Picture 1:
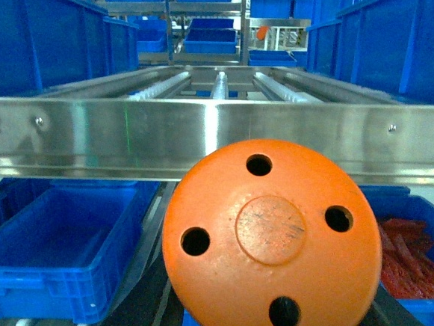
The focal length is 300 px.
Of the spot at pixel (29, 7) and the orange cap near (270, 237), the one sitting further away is the spot at pixel (29, 7).
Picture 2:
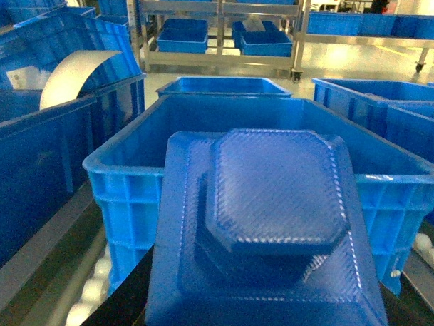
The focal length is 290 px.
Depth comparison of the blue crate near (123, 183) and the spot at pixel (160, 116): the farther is the spot at pixel (160, 116).
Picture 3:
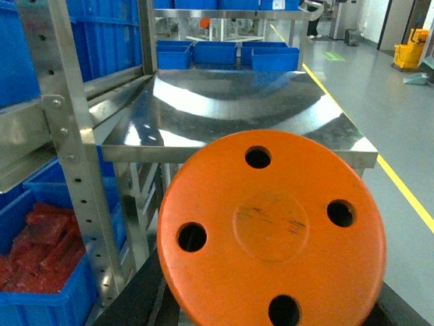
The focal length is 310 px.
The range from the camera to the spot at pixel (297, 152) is 0.068m.
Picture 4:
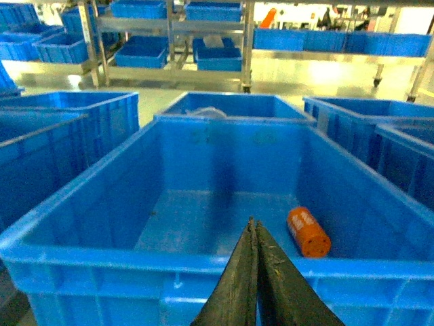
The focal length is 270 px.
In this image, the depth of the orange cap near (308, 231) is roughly 0.401m.
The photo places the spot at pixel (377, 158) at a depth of 0.580m.
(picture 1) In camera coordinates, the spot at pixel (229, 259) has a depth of 0.064m.
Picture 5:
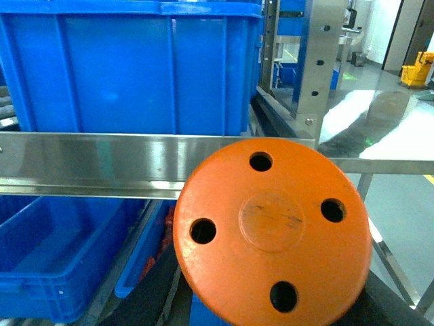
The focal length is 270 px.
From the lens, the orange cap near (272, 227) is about 0.065m away.
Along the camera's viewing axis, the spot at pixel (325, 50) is 0.439m out.
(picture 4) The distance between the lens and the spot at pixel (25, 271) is 0.173m.
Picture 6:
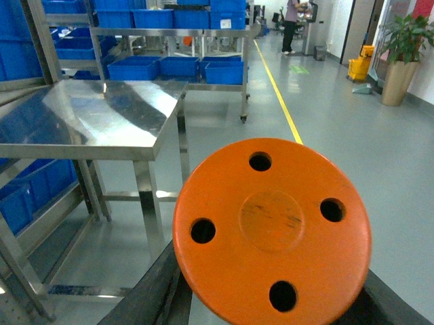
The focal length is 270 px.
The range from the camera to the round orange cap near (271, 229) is 0.065m.
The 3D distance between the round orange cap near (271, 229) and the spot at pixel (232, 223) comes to 0.009m.
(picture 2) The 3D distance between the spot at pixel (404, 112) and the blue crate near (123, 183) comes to 0.531m.
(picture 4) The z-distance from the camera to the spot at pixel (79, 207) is 0.252m.
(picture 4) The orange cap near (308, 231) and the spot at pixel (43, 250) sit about 0.335m from each other.
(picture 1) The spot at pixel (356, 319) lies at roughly 0.062m from the camera.
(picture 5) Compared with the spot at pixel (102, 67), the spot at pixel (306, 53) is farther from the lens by 0.126m.
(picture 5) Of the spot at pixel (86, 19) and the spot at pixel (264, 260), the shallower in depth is the spot at pixel (264, 260).
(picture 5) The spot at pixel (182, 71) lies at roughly 0.321m from the camera.
